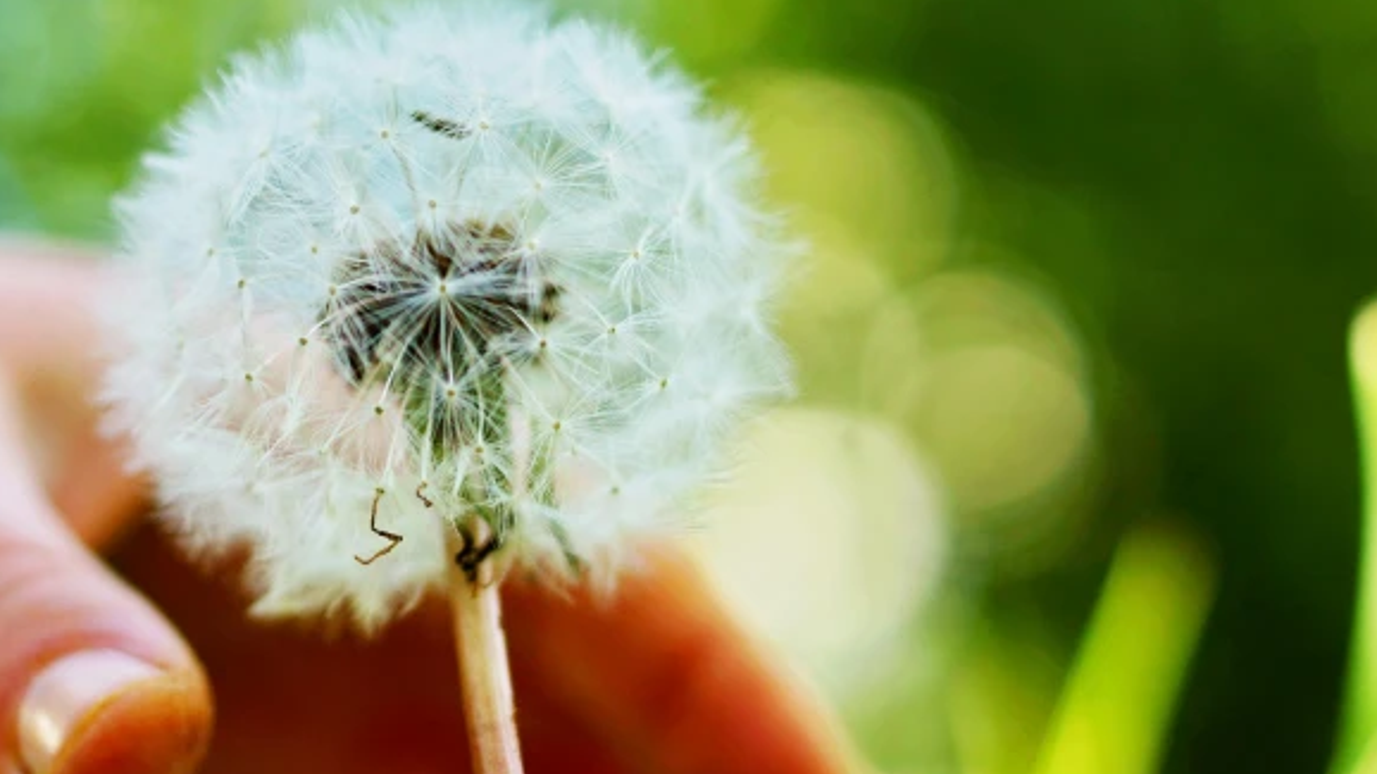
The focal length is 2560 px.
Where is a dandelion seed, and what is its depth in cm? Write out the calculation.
Position in the image: (441, 306)
Endpoints: (113, 410), (756, 206)
Size in the image = sqrt((756 - 113)^2 + (410 - 206)^2) = 675 px
True size: about 4.6 cm
Depth = focal length * true size / size in the image = 2560 * 4.6 / 675 = 17.4 cm
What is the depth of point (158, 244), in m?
0.177
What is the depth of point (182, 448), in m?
0.175
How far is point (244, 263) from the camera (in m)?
0.171
